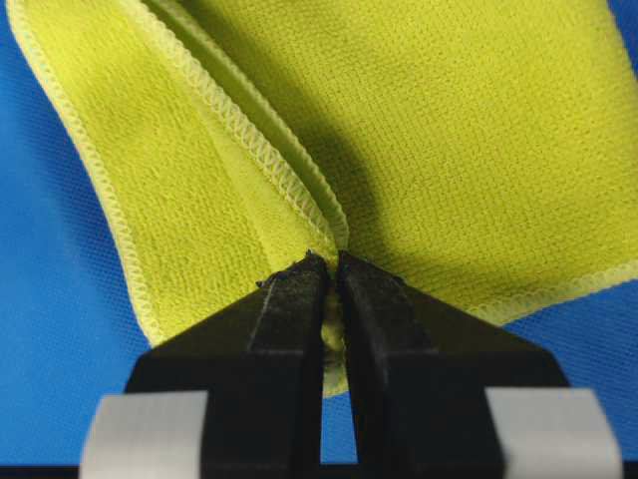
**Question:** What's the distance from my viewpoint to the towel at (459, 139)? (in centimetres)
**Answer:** Maybe 16.9 centimetres.

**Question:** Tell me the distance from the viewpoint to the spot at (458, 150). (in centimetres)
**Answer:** Roughly 16.9 centimetres.

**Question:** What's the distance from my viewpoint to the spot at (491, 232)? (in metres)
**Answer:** 0.168 metres, roughly.

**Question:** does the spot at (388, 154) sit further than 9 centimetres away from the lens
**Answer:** Yes

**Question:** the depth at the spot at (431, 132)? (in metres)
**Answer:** Somewhere near 0.169 metres.

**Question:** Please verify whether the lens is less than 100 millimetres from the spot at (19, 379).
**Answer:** No

